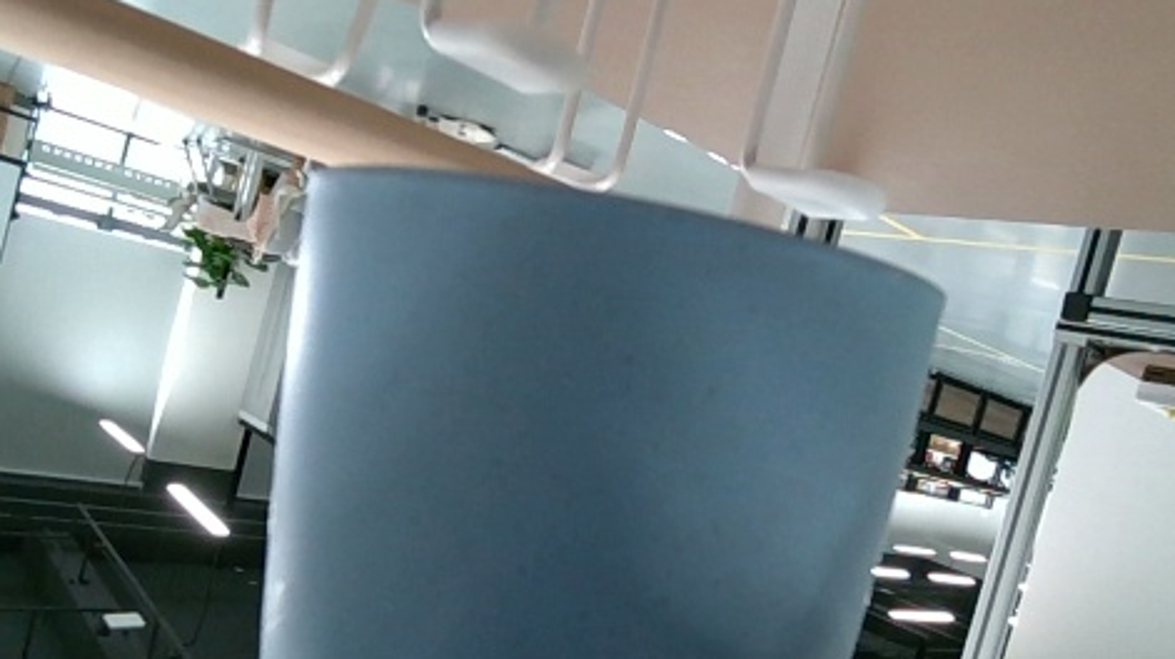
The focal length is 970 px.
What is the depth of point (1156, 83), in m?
0.454
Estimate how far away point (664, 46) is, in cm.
58.0
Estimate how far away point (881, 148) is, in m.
0.684
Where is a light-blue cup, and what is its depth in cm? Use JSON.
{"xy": [572, 590], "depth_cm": 8.9}
